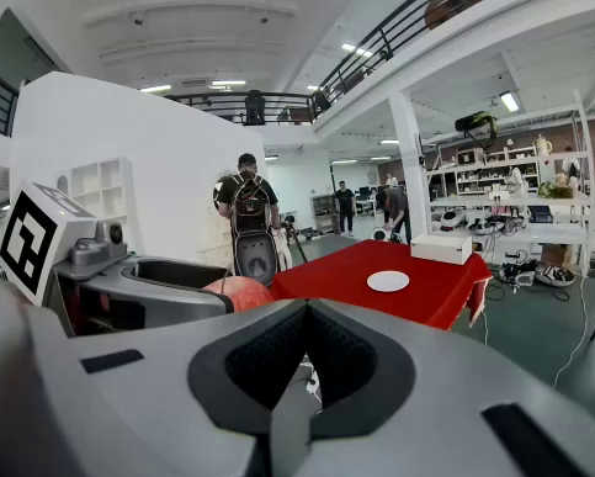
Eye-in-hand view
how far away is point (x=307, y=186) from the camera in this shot 523.4 cm
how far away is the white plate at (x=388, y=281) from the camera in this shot 66.0 cm
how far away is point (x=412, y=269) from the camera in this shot 70.3 cm
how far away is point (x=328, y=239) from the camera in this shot 425.9 cm
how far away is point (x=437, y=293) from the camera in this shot 49.7 cm
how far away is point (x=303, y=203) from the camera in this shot 525.5 cm
